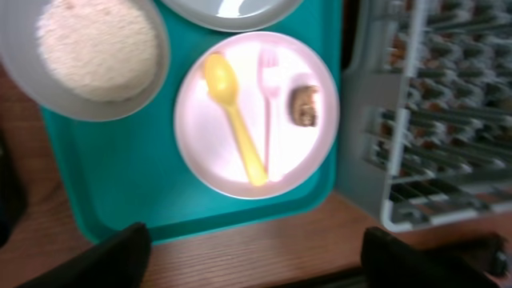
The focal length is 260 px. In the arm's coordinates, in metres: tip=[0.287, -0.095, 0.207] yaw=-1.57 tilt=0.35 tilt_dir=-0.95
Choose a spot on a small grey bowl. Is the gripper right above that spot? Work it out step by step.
Small grey bowl: at (43, 88)
Spot straight below the gripper: (202, 128)
Gap right in the picture: about -0.131 m
Gap up in the picture: about 0.046 m
Picture right, in the arm's axes = (cos(yaw), sin(yaw)) = (cos(-1.57), sin(-1.57)) = (0.001, -1.000)
Picture up, in the arm's axes = (-sin(yaw), cos(yaw)) = (1.000, 0.001)
Move = gap right * picture right + gap up * picture up = -0.131 * (0.001, -1.000) + 0.046 * (1.000, 0.001) = (0.046, 0.131) m
Goal = tip + move = (0.287, -0.095) + (0.046, 0.131) = (0.333, 0.036) m
Distance to move = sqrt(0.046^2 + 0.131^2) = 0.139 m
Lined up (within 0.02 m)? 0.139 >= 0.02, so no
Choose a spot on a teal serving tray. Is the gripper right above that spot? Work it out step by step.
Teal serving tray: at (132, 184)
Spot straight below the gripper: (202, 128)
Gap right in the picture: about -0.079 m
Gap up in the picture: about -0.061 m
Picture right, in the arm's axes = (cos(yaw), sin(yaw)) = (cos(-1.57), sin(-1.57)) = (0.001, -1.000)
Picture up, in the arm's axes = (-sin(yaw), cos(yaw)) = (1.000, 0.001)
Move = gap right * picture right + gap up * picture up = -0.079 * (0.001, -1.000) + (-0.061) * (1.000, 0.001) = (-0.061, 0.079) m
Goal = tip + move = (0.287, -0.095) + (-0.061, 0.079) = (0.226, -0.016) m
Distance to move = sqrt((-0.061)^2 + 0.079^2) = 0.100 m
Lined up (within 0.02 m)? 0.100 >= 0.02, so no
